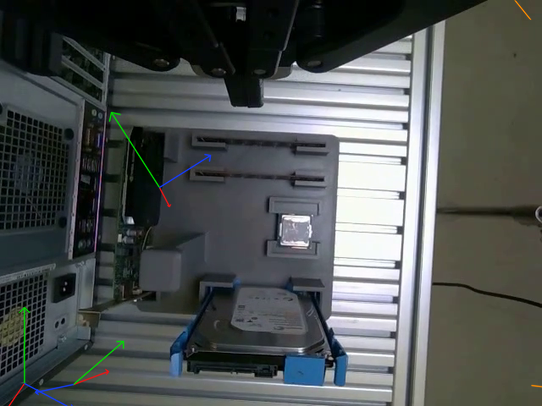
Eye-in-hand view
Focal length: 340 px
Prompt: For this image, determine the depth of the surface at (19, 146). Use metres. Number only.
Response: 0.248

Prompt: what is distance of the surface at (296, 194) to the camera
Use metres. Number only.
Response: 0.367

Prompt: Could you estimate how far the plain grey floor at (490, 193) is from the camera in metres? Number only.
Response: 1.182

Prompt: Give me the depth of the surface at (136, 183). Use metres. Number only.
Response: 0.300

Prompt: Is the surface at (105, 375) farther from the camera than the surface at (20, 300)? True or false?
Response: True

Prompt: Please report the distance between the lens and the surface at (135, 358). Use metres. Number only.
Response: 0.376

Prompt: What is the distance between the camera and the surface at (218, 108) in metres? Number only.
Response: 0.376

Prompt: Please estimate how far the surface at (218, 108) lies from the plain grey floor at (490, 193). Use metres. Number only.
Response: 1.169

